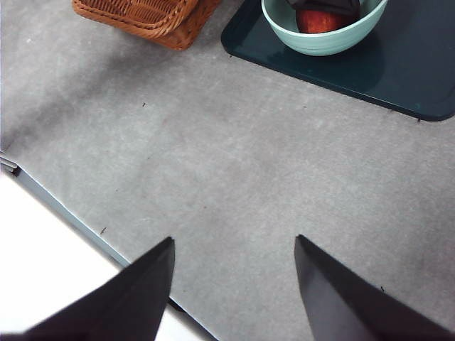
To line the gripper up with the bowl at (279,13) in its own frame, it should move 0.047 metres to the right and 0.102 metres up.
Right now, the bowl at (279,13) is 0.287 metres from the gripper tips.
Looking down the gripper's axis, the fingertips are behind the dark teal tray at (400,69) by 0.218 metres.
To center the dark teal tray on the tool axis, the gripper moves 0.160 metres to the right and 0.050 metres up.
